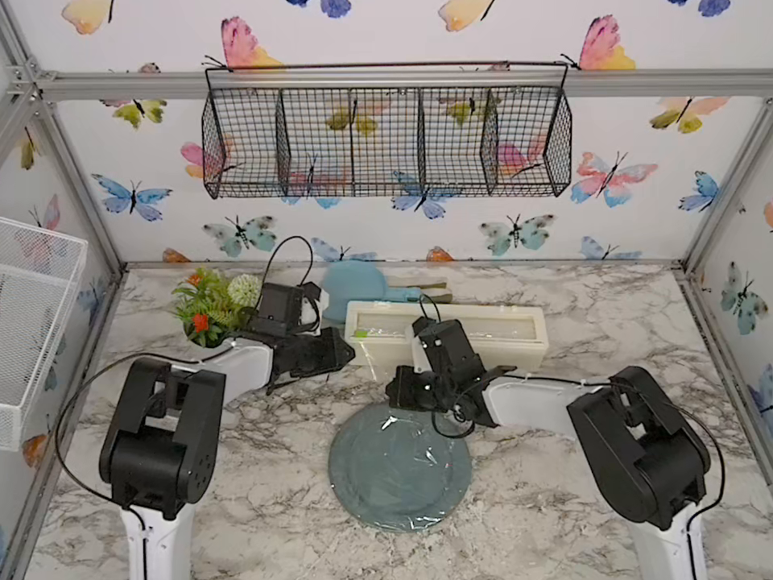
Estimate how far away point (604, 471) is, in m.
0.58
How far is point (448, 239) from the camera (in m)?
1.23
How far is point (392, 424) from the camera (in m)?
0.97
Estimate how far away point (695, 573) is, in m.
0.60
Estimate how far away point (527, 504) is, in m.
0.92
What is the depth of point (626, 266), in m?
1.24
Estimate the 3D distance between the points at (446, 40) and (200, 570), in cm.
85.7
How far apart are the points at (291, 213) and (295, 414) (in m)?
0.40
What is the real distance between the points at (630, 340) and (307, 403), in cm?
60.1
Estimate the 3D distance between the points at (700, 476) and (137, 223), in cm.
103.5
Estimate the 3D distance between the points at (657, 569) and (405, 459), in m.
0.40
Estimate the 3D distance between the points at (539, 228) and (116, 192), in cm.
82.1
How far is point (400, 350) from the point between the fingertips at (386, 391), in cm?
7.3
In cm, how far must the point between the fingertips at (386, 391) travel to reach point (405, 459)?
13.3
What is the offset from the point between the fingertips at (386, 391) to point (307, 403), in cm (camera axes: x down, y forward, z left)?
2.1, 0.4, 13.5
